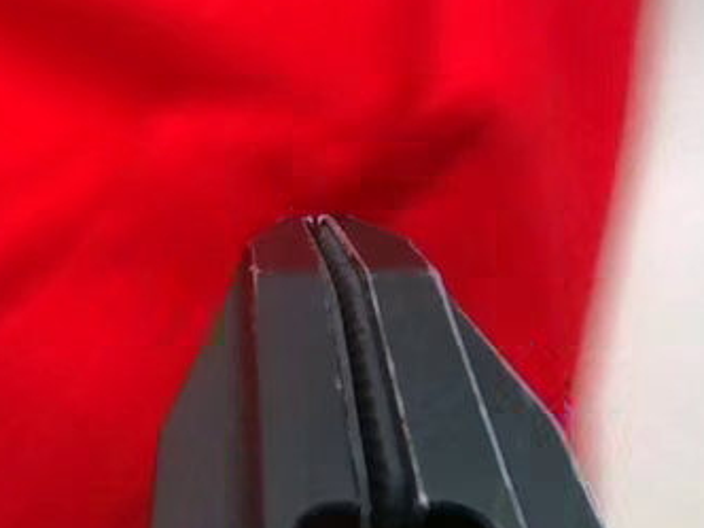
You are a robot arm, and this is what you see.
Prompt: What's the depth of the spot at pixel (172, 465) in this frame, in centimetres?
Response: About 6.2 cm

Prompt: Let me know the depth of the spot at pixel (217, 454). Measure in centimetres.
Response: About 6.2 cm

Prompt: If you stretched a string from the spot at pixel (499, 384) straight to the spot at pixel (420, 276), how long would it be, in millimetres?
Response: About 11 mm

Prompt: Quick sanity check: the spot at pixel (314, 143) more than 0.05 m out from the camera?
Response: Yes

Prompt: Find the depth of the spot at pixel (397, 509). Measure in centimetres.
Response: About 6.0 cm

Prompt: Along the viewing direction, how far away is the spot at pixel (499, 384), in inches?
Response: About 2.7 in

